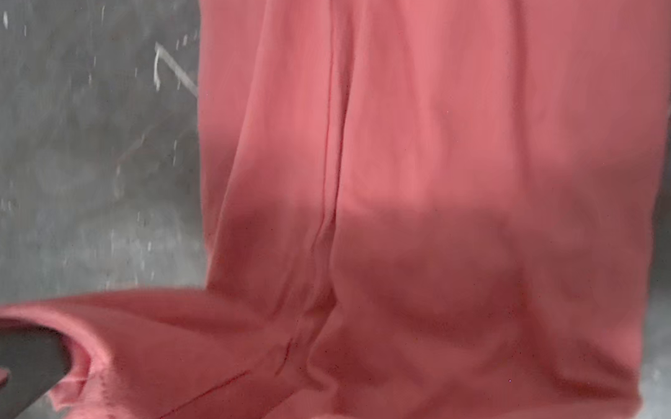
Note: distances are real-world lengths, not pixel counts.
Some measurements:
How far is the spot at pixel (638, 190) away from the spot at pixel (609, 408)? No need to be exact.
Approx. 8cm.
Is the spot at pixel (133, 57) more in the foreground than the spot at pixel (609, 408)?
No.
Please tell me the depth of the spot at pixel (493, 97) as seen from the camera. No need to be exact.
Approx. 17cm.
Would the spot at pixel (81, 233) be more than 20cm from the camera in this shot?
Yes.
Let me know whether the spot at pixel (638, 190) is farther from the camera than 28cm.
No.
